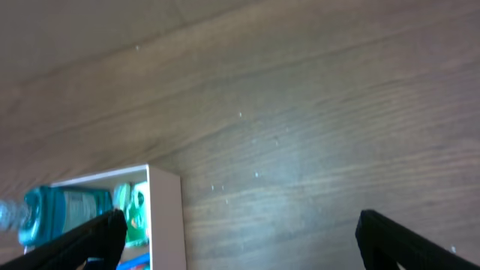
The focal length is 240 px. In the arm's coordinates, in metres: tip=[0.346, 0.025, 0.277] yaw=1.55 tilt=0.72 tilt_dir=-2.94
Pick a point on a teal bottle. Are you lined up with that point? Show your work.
Teal bottle: at (55, 208)
Where the gripper would land if lowered straight down: (274, 208)
Offset right in the image ≈ -0.286 m
Offset up in the image ≈ -0.004 m
Image right, in the arm's axes = (cos(yaw), sin(yaw)) = (cos(1.55), sin(1.55)) = (0.021, 1.000)
Image up, in the arm's axes = (-sin(yaw), cos(yaw)) = (-1.000, 0.021)
Move = offset right × image right + offset up × image up = -0.286 × (0.021, 1.000) + (-0.004) × (-1.000, 0.021) = (-0.002, -0.286) m
New position = tip + move = (0.346, 0.025) + (-0.002, -0.286) = (0.344, -0.261) m
Length of the move = √((-0.002)² + (-0.286)²) = 0.286 m
Lined up (within 0.02 m)? 0.286 ≥ 0.02, so no
